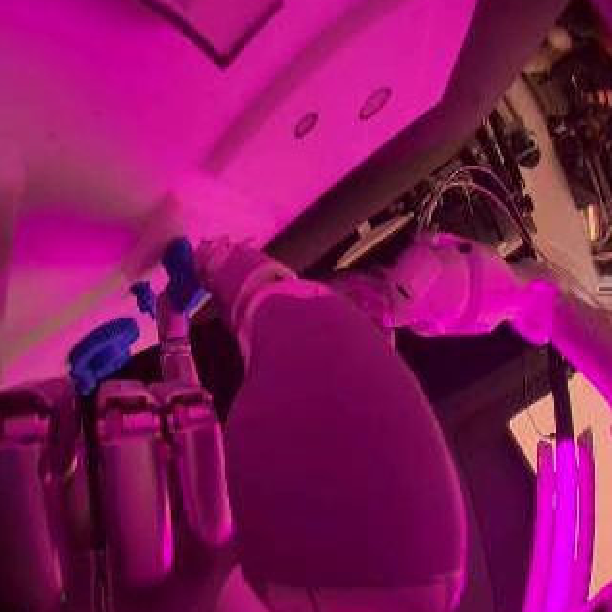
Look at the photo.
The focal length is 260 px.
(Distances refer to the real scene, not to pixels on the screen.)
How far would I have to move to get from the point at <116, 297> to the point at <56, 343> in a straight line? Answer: Just about 1.9 inches.
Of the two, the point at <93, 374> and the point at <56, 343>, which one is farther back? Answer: It's the point at <93, 374>.
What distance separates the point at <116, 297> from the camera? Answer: The camera is 5.2 inches from the point at <116, 297>.
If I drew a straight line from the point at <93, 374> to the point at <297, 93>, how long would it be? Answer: Straight line: 8.0 inches.
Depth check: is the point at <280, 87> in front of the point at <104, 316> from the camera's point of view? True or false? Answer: True
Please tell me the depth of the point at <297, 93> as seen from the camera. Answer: Somewhere near 3.7 inches.
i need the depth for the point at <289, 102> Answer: 3.8 inches or so.
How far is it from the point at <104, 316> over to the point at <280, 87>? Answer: Approximately 5.9 inches.
